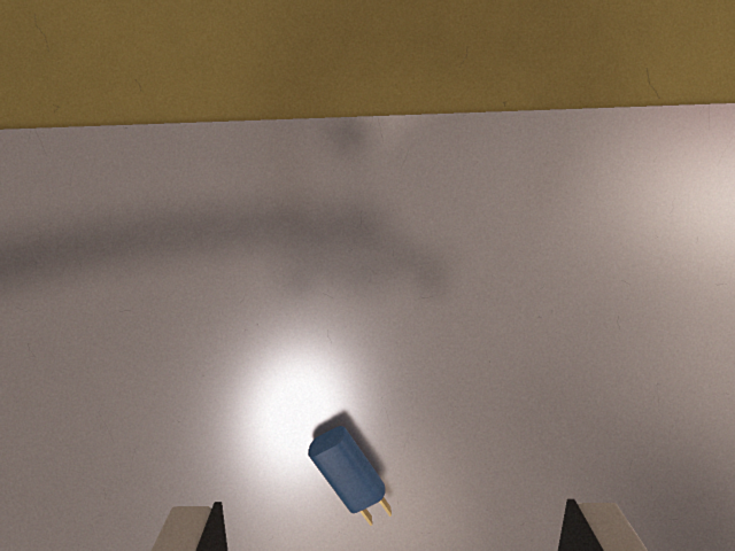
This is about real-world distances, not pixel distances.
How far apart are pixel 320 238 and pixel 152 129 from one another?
0.090 meters

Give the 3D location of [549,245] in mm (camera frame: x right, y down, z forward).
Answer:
(91, -15, 229)

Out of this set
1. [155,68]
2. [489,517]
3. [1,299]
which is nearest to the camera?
[155,68]

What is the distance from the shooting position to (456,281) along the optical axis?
0.766 ft

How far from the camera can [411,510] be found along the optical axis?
27.5 centimetres

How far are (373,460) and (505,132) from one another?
190mm

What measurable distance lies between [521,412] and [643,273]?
0.321 feet

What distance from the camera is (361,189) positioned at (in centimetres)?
21.8

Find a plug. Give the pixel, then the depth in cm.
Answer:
(348, 472), 24.7 cm

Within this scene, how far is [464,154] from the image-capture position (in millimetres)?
215

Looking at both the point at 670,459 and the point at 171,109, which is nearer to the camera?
the point at 171,109

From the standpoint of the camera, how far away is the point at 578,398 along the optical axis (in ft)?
0.841

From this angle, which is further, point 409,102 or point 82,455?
point 82,455

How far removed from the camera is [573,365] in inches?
9.84

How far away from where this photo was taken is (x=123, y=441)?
25.4cm

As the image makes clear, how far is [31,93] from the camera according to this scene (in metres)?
0.203

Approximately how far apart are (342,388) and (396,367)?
31mm

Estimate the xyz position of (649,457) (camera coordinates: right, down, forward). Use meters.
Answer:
(0.166, 0.107, 0.270)
